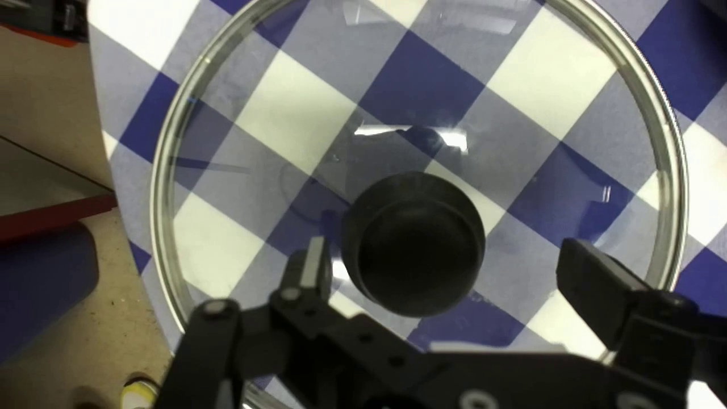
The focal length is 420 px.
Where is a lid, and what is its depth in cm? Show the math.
Location: (493, 94)
Edges: (156, 156), (684, 184)
Size in the image = sqrt((684 - 156)^2 + (184 - 156)^2) = 529 px
Actual size: about 24.5 cm
Depth = focal length * actual size / size in the image = 420 * 24.5 / 529 = 19.5 cm
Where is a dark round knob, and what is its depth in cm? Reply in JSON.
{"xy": [412, 237], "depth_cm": 15.2}
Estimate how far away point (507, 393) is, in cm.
8.4
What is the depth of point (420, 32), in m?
0.191
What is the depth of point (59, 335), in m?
1.073
